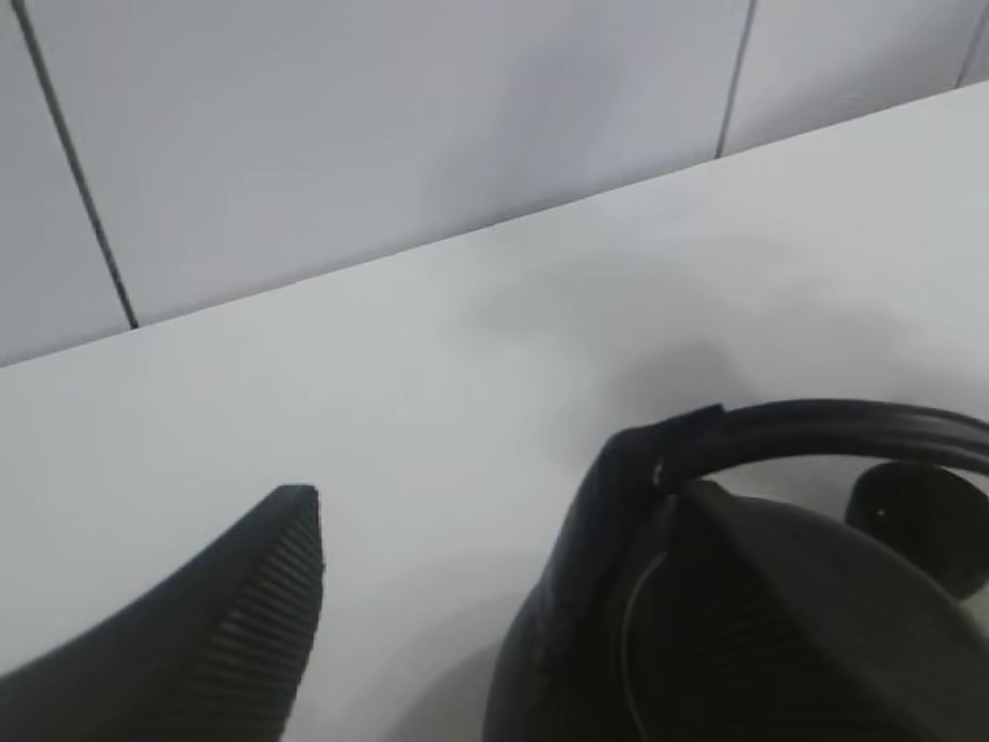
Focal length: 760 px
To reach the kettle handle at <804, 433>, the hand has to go right.
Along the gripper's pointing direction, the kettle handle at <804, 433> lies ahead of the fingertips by 0.013m.
